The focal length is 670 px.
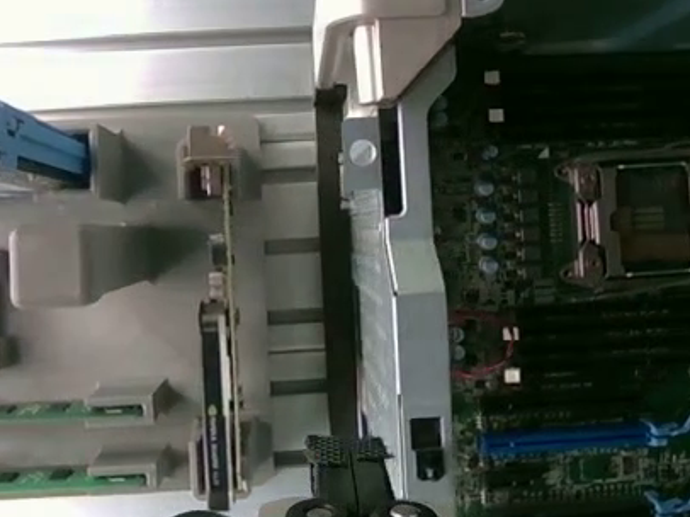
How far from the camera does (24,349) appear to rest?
0.36m

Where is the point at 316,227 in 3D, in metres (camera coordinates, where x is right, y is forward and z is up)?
(-0.016, 0.380, 0.018)

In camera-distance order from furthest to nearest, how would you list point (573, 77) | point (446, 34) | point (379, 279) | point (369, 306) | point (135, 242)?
point (573, 77), point (135, 242), point (369, 306), point (379, 279), point (446, 34)

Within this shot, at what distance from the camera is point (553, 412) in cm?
37.4

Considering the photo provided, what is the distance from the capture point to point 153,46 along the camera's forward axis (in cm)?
36.9

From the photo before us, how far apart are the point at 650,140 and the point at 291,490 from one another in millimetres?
279

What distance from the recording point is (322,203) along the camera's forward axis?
0.36 metres

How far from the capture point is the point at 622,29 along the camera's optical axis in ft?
1.07

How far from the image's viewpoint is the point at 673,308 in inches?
14.77

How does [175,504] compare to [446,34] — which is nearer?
[446,34]

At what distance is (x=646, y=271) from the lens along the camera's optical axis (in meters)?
0.37

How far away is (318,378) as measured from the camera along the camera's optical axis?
0.39m

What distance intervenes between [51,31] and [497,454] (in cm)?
34.1

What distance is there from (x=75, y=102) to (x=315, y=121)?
137 mm

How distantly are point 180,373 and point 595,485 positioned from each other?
0.771 feet

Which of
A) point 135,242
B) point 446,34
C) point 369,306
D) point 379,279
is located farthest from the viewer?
point 135,242

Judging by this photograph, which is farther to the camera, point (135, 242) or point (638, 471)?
point (638, 471)

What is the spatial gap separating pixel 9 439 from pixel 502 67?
33.7 cm

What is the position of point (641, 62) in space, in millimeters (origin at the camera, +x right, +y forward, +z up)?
(164, 368, 109)

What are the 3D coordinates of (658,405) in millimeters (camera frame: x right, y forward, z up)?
(172, 379, -80)

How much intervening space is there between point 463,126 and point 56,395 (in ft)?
0.88

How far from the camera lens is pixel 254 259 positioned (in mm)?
376

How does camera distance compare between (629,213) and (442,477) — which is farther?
(629,213)
